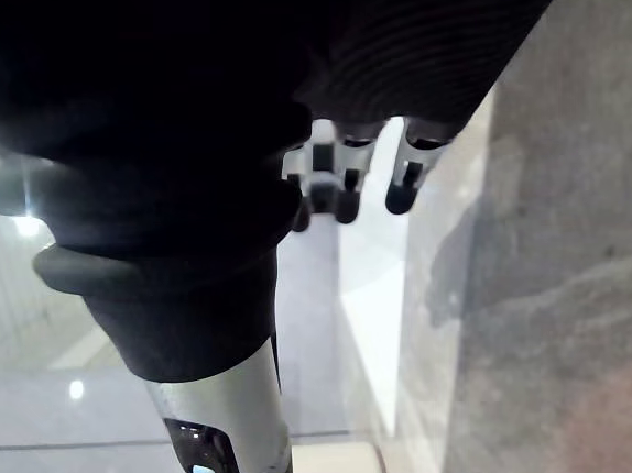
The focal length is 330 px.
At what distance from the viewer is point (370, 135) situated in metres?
0.114

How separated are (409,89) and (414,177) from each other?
0.066 m

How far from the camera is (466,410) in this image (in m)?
0.165

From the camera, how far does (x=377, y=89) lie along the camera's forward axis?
69mm

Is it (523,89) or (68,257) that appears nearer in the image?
(68,257)

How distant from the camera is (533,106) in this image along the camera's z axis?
124 mm

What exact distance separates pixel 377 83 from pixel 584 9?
99mm

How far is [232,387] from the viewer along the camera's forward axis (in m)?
0.071

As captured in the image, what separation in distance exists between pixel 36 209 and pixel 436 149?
105mm

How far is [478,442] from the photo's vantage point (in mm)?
163

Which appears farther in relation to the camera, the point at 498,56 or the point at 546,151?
the point at 546,151

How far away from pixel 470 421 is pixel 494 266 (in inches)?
3.39

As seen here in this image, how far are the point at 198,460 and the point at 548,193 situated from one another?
14.7cm

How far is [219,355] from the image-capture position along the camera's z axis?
0.066 metres

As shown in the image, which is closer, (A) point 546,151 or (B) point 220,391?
(B) point 220,391

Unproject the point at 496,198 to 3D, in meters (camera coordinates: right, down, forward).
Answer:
(0.075, -0.016, 0.136)

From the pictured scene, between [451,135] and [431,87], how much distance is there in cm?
2.9

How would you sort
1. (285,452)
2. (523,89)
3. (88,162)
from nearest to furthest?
(88,162) → (285,452) → (523,89)

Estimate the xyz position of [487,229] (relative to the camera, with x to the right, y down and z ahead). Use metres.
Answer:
(0.074, -0.003, 0.141)

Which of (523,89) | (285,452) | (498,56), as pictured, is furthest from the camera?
(523,89)

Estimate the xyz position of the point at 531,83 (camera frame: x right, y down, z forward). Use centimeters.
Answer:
(7.9, -5.6, 12.2)

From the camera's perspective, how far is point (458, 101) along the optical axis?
0.075 metres

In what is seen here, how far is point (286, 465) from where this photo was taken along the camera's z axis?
94 millimetres
